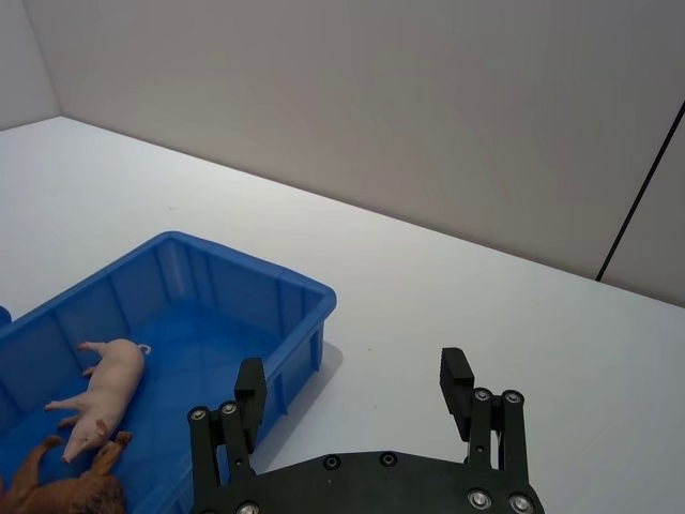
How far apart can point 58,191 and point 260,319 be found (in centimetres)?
41.8

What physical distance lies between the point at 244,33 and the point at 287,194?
8.40 inches

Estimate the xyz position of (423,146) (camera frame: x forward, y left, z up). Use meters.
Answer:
(0.495, -0.097, 0.131)

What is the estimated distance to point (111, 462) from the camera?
0.815ft

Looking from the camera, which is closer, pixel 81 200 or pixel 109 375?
pixel 109 375

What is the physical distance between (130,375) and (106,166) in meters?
0.470

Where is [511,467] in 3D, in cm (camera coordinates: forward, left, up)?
(12.5, -5.1, -6.3)

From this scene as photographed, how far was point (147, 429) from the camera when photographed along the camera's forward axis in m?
0.296

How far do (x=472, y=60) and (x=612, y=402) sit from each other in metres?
0.337

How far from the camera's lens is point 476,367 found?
13.93 inches

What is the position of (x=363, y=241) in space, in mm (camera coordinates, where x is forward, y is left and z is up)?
(505, -27, 19)

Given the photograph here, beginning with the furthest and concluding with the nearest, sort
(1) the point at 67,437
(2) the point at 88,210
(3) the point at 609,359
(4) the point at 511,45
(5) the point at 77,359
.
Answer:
1. (2) the point at 88,210
2. (4) the point at 511,45
3. (3) the point at 609,359
4. (5) the point at 77,359
5. (1) the point at 67,437

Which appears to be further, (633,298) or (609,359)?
(633,298)

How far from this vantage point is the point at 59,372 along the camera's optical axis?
1.014ft

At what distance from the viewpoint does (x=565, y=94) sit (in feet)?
1.299

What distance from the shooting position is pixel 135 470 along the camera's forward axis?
0.896 feet

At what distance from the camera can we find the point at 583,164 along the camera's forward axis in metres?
0.418

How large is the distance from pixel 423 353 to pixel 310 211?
26.8 cm

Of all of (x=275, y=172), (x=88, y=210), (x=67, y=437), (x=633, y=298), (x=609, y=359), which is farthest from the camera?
(x=275, y=172)

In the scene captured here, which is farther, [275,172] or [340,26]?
[275,172]

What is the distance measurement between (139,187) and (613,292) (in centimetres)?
61.7

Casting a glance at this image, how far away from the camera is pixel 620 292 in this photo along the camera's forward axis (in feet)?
1.462

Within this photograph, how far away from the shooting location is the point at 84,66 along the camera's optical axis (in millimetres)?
733
